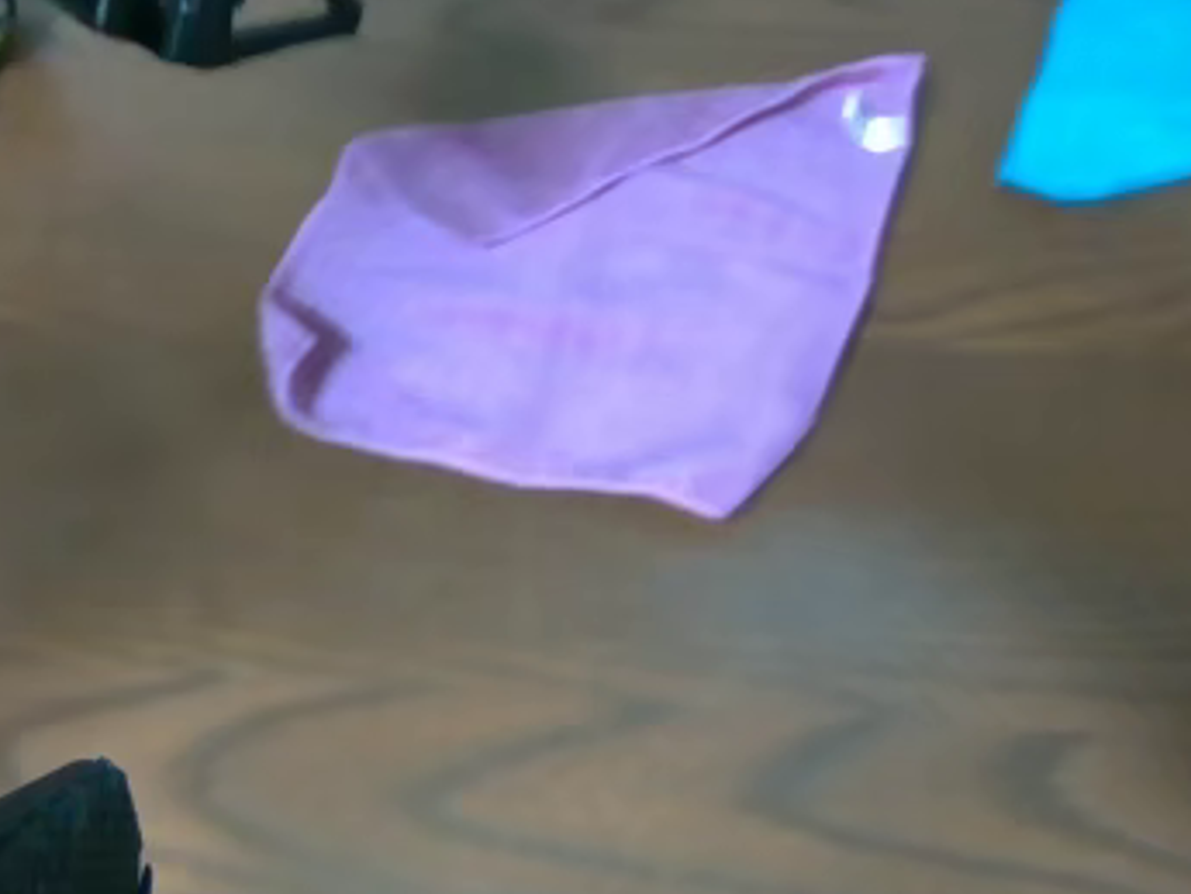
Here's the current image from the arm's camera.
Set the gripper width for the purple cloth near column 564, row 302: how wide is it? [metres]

Roughly 0.298 metres.

